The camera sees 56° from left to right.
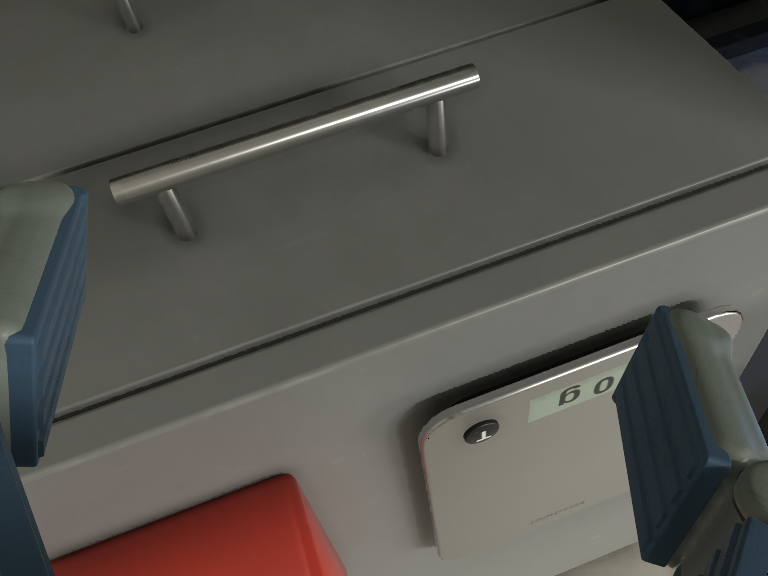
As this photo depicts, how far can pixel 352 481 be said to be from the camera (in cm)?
38.5

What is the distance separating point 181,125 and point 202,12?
105 mm

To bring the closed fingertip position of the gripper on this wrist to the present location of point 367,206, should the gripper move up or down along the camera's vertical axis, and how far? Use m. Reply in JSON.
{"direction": "up", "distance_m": 0.044}

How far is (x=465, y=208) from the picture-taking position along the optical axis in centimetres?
33.6

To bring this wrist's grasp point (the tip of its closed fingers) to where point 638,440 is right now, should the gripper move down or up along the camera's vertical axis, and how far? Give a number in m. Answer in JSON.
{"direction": "down", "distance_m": 0.020}

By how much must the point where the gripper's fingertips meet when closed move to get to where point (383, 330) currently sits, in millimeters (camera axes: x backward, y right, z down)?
(-174, 2, 12)

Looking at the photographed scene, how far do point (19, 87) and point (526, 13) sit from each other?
0.982 ft

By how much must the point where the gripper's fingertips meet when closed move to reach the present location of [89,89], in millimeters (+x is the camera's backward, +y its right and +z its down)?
(-294, -168, -120)

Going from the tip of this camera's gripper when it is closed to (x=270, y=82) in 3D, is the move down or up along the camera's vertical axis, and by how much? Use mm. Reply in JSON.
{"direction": "up", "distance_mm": 120}

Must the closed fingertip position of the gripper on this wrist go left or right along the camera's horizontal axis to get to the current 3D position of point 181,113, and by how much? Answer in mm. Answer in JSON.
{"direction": "left", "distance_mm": 109}

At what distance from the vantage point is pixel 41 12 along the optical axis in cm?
47.5

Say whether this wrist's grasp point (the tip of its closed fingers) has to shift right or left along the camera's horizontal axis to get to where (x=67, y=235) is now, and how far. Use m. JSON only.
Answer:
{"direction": "left", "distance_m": 0.045}

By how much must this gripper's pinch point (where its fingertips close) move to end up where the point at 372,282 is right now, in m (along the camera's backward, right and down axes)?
(-0.190, -0.003, -0.008)

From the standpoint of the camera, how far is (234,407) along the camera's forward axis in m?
0.29

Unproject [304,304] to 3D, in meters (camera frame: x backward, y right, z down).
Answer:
(-0.314, -0.034, 0.007)

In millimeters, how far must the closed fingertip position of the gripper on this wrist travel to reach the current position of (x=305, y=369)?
172

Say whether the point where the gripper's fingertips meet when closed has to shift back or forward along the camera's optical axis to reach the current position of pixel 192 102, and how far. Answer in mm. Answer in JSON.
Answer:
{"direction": "forward", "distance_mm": 276}

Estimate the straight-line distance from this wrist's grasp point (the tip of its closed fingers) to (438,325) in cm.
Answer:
17.5

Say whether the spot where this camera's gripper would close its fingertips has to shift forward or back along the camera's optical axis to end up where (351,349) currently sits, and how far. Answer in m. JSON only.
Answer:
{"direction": "forward", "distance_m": 0.171}
